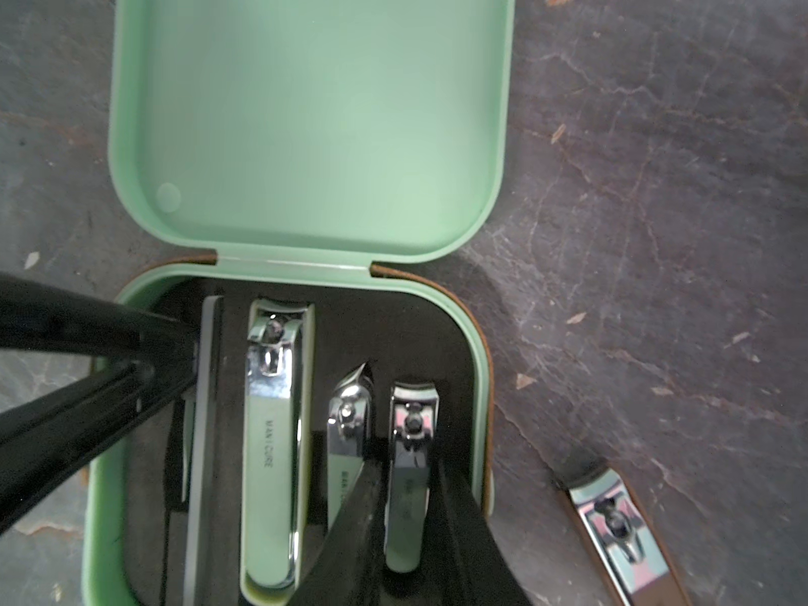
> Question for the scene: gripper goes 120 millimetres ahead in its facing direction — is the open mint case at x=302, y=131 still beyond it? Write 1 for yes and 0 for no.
0
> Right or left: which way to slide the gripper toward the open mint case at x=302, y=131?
left
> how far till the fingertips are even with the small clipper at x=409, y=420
9 millimetres
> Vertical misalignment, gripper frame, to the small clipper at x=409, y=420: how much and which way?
15 millimetres up
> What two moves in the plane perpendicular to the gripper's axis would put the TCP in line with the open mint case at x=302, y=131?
36 millimetres left and 83 millimetres up
